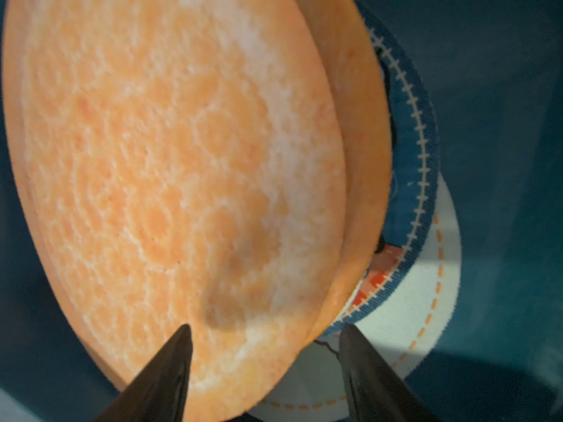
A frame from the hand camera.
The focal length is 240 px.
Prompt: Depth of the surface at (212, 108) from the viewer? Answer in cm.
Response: 7.3

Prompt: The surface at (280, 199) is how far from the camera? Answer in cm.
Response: 7.3

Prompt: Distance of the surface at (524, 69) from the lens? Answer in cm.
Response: 9.3

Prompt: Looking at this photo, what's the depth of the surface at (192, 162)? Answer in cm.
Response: 8.1

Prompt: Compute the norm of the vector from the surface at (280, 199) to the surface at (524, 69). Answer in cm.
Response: 10.2

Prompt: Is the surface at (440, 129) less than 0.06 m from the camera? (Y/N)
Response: N.

